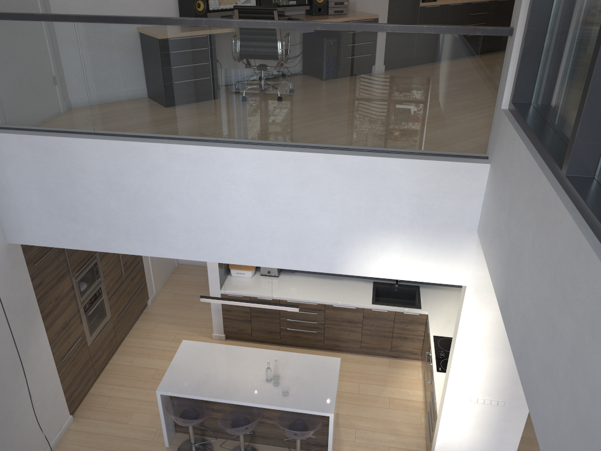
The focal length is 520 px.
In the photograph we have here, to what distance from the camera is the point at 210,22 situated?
3.60 meters

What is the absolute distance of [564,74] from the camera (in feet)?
9.25

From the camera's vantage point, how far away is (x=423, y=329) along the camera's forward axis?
21.9 ft

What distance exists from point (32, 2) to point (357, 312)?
491cm

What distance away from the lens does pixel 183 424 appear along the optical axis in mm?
5234

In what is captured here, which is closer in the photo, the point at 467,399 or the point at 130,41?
the point at 130,41

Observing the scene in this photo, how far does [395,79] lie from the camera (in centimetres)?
361

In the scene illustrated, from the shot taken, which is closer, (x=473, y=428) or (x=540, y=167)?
(x=540, y=167)

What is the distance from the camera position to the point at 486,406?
15.6 feet

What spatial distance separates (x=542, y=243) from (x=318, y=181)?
1863 millimetres

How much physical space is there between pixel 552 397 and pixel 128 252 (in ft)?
11.6

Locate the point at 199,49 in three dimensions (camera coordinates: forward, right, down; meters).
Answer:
(3.73, -0.72, -1.26)

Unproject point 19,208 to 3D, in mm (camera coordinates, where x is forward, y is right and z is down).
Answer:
(4524, -2446, -145)

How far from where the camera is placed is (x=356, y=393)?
6.47 m

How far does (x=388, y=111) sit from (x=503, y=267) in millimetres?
1366

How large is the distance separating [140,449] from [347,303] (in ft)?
9.62

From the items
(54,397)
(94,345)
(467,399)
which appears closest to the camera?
(467,399)

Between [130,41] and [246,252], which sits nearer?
[130,41]

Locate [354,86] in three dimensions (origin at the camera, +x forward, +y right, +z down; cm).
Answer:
(368, 38, -98)

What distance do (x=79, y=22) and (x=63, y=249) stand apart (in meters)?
2.69

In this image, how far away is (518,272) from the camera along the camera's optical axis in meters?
2.79

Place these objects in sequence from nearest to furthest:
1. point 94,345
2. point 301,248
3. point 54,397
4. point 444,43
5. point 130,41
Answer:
point 444,43 < point 130,41 < point 301,248 < point 54,397 < point 94,345

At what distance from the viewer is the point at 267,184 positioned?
4.04m
